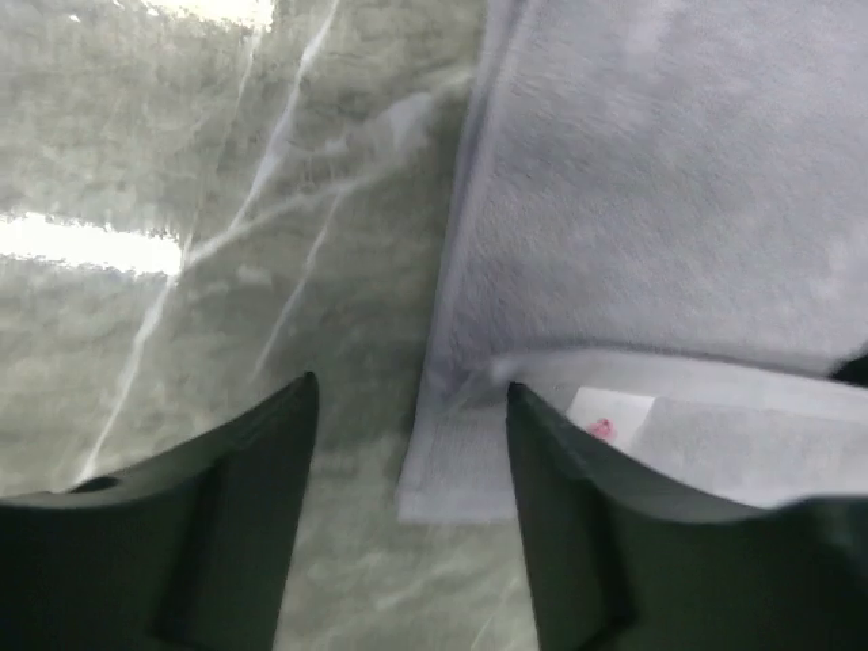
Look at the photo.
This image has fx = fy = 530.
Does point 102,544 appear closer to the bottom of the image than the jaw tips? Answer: yes
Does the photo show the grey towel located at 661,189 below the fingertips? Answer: no
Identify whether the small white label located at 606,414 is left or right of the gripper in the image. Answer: right
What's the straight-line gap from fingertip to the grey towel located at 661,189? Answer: approximately 9.8 centimeters
